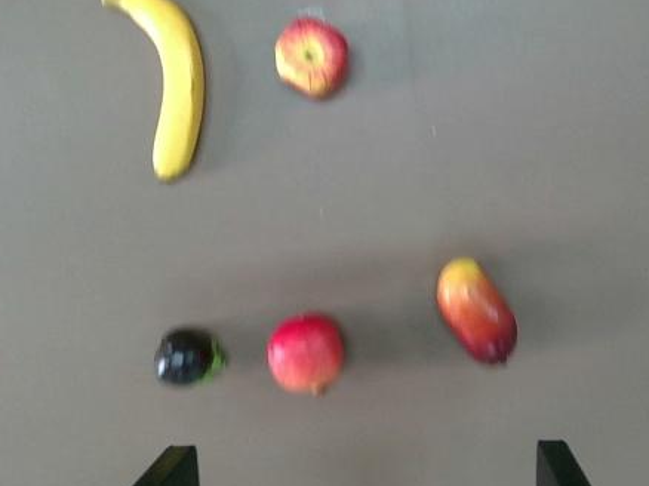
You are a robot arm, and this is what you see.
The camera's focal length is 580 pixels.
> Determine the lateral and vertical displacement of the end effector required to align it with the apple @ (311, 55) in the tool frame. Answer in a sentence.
Along its own axes, the gripper should go toward the apple @ (311, 55) by 7.9 cm to the left and 20.0 cm up.
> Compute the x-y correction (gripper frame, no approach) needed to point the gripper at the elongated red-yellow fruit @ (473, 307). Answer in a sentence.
To center the elongated red-yellow fruit @ (473, 307) on the tool axis, the gripper moves 7.7 cm to the right and 4.5 cm down.
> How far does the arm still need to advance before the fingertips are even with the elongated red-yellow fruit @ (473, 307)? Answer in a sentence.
The along-axis distance from the fingertips to the elongated red-yellow fruit @ (473, 307) works out to 42.2 cm.
